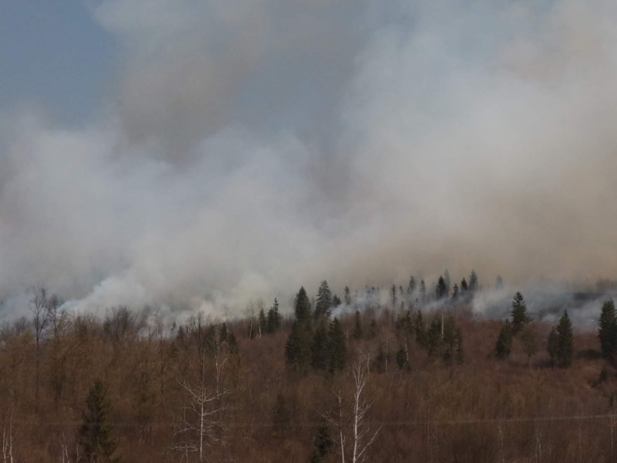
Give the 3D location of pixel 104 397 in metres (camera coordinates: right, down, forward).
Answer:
(-15.85, 12.95, 66.20)

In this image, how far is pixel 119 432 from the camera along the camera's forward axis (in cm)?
7855

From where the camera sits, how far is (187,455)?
5151 centimetres

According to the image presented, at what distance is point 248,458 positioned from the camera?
74.1 m

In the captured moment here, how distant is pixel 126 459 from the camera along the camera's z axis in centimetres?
7106

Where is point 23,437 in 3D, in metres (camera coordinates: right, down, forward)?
(-24.61, 17.89, 73.80)

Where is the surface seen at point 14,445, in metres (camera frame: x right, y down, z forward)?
(-23.97, 17.47, 69.55)

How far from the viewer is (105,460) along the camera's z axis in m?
60.0

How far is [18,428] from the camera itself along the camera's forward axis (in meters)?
75.1

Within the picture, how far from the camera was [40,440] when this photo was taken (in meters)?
75.8

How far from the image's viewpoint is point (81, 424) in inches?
2864

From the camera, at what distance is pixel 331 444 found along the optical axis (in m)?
70.6
